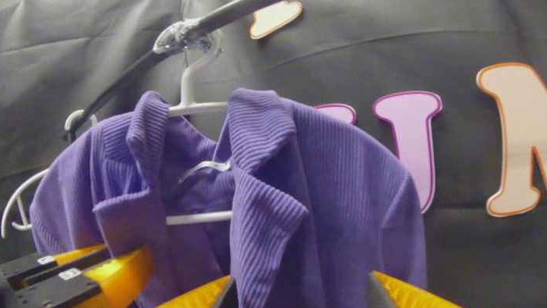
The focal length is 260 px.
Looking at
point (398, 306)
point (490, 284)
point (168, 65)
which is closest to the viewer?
point (398, 306)

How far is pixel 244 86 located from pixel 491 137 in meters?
0.566

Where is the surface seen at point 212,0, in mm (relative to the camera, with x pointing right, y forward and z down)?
(-217, 661, -584)

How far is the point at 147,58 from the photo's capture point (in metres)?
0.206

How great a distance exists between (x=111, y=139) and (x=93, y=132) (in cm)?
1.9

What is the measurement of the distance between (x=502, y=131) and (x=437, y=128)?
12.5 centimetres

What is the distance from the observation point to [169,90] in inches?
23.82

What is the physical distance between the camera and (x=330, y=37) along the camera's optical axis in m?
0.477

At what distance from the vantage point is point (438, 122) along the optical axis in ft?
1.198

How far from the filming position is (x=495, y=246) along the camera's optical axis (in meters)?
0.297

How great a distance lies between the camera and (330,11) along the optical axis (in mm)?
469

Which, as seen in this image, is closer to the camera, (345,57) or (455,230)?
(455,230)

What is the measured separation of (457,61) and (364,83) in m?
0.194

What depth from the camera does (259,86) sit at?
23.32 inches

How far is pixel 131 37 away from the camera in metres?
0.532

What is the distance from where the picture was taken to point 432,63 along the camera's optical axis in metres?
0.356

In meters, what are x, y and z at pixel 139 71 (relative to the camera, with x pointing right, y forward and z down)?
(-0.144, 0.224, -0.102)

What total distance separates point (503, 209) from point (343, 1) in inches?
23.09

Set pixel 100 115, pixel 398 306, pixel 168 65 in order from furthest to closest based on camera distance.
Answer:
pixel 168 65 → pixel 100 115 → pixel 398 306

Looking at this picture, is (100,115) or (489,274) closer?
(489,274)

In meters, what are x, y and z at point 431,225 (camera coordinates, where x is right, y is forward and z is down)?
(0.298, 0.384, 0.150)

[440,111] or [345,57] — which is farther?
[345,57]

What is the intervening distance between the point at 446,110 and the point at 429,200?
19.3 cm
